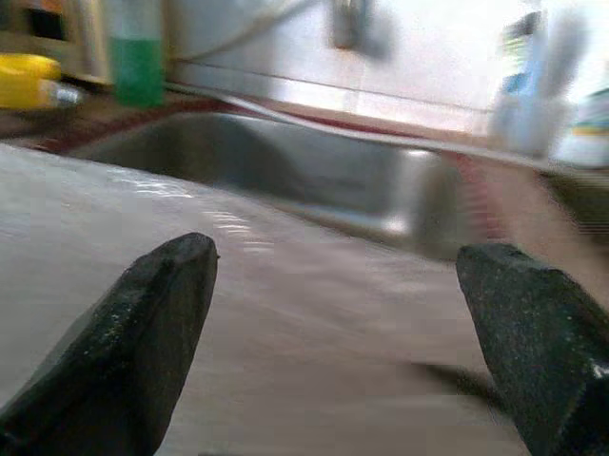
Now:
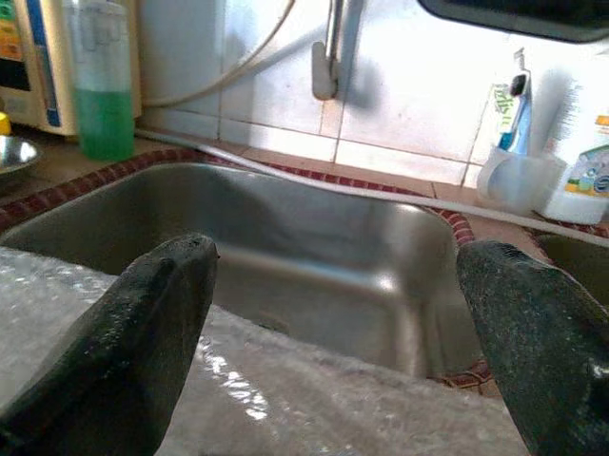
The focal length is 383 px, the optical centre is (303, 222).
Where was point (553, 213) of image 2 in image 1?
[563, 155]
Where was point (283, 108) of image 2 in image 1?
[302, 61]
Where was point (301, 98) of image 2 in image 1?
[319, 50]
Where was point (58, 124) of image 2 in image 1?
[93, 73]
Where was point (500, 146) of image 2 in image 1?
[509, 91]
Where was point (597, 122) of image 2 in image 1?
[606, 64]
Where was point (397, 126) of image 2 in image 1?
[411, 76]
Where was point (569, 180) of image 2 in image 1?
[579, 123]
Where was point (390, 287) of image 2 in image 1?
[401, 229]
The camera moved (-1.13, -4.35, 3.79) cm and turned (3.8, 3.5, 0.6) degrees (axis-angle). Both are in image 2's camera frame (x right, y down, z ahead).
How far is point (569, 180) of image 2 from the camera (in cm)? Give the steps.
In image 1: (579, 123)
Lens distortion: small
Without the rotation = (579, 123) rotated by (-3.8, -3.5, -0.6) degrees = (540, 150)
Parallax in y = 150 - 180 = -30 px
Pixels from centre = 150 - 222 = -72 px
Depth = (focal length * move down - pixels from centre * move ahead) / parallax = (383 * (-4.35) - (-72) * 3.79) / (-30) = (-1666.05 - (-272.88)) / (-30) = -1393.17 / (-30) = 46.4 cm
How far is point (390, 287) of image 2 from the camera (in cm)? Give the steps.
In image 1: (401, 229)
Lens distortion: small
Without the rotation = (401, 229) rotated by (-3.8, -3.5, -0.6) degrees = (377, 253)
Parallax in y = 253 - 287 = -34 px
Pixels from centre = 253 - 222 = 31 px
Depth = (focal length * move down - pixels from centre * move ahead) / parallax = (383 * (-4.35) - 31 * 3.79) / (-34) = (-1666.05 - 117.49) / (-34) = -1783.54 / (-34) = 52.5 cm
